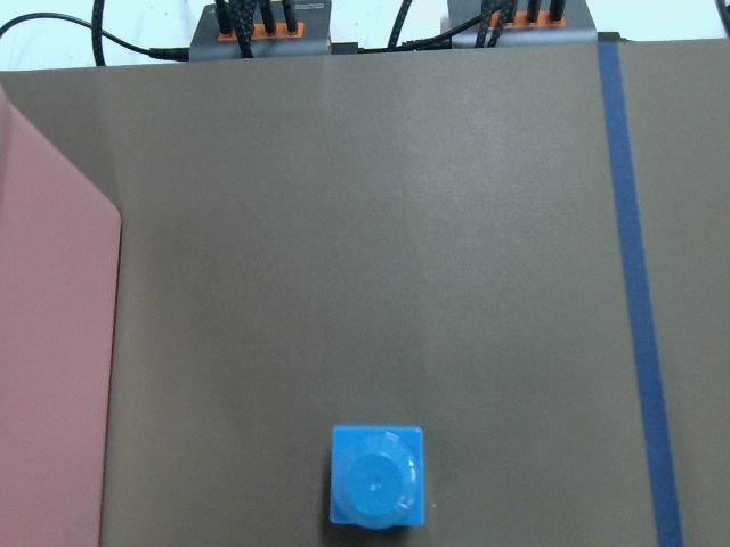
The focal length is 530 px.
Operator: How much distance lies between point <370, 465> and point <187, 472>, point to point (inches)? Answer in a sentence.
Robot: The distance from point <370, 465> to point <187, 472> is 3.2 in.
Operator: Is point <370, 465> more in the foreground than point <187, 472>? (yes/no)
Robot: Yes
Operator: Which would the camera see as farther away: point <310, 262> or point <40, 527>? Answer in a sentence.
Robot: For point <310, 262> versus point <40, 527>, the deeper object is point <310, 262>.
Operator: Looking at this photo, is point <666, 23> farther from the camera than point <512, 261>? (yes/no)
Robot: Yes
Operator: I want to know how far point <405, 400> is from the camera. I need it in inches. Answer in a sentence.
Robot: From the lens, point <405, 400> is about 8.7 in away.
